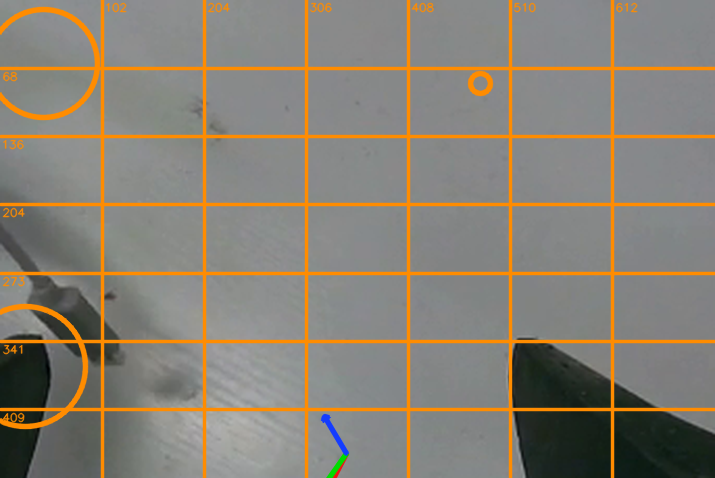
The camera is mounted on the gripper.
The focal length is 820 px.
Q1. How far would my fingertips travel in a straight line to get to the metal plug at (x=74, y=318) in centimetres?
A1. 18.0 cm

